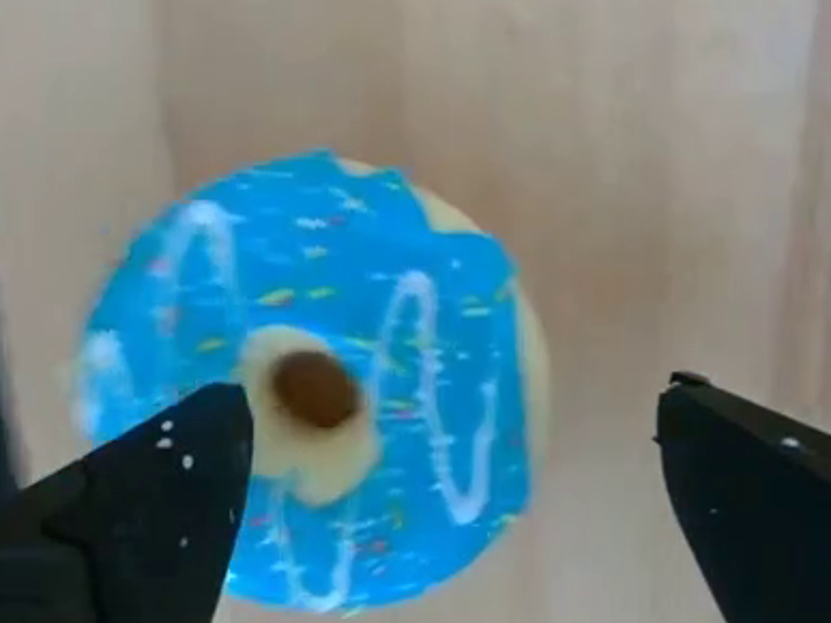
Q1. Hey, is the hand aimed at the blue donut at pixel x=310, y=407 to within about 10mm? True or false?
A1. false

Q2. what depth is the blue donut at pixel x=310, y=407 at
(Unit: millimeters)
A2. The camera depth at the blue donut at pixel x=310, y=407 is 125mm.

